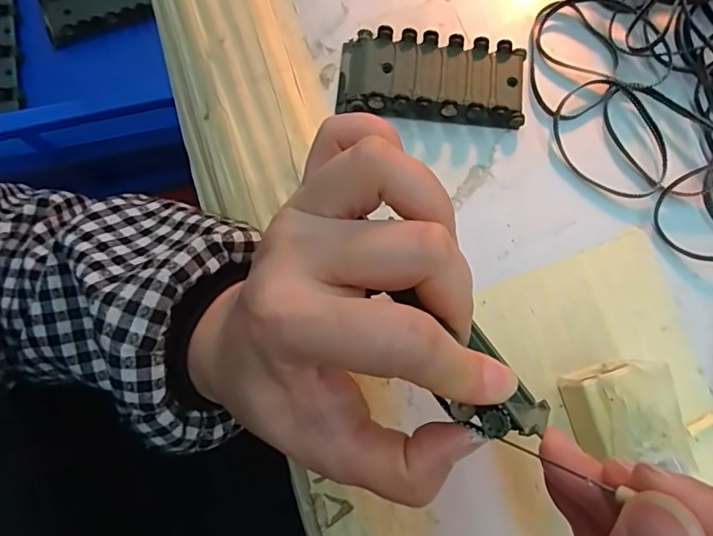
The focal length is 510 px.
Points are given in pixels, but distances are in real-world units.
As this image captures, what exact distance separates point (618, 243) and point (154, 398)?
0.22 meters

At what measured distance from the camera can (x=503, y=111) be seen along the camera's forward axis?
0.25m

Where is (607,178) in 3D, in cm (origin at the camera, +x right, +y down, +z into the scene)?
(13.3, -4.7, 25.7)

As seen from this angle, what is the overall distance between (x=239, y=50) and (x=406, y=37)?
0.291 feet

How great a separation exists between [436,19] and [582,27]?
0.274 ft

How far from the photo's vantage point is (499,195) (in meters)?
0.26

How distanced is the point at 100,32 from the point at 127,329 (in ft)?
1.33

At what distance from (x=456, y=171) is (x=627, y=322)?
0.11m

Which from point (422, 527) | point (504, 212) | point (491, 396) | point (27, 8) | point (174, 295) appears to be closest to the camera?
point (491, 396)

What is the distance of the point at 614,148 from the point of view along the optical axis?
0.860 ft

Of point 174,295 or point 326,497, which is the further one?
point 326,497

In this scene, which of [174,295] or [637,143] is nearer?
[174,295]

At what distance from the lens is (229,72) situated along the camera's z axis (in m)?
0.28

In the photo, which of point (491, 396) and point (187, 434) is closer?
point (491, 396)

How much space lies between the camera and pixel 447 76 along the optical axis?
0.864ft

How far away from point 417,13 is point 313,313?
8.49 inches

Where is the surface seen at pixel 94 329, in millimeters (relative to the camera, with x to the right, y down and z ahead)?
(-117, 28, 244)

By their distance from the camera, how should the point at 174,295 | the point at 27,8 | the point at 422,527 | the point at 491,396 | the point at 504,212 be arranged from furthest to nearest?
the point at 27,8 > the point at 504,212 > the point at 422,527 > the point at 174,295 > the point at 491,396

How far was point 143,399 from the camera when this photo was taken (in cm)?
20.0

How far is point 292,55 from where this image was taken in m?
0.28

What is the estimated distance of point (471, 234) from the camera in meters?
0.25

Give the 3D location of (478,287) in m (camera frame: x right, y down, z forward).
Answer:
(0.061, 0.010, 0.249)

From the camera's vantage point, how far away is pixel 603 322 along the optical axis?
0.791 ft
